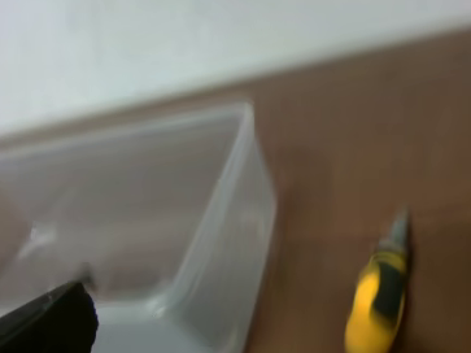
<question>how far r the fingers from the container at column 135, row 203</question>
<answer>13.9 in</answer>
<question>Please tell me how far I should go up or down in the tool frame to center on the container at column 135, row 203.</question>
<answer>down by 5.4 in</answer>
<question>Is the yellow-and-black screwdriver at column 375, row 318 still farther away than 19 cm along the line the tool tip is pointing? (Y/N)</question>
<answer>N</answer>
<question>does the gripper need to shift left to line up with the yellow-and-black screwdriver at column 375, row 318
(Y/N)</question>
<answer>N</answer>
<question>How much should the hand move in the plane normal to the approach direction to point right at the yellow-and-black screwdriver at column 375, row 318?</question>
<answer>right by 1.8 in and down by 4.0 in</answer>
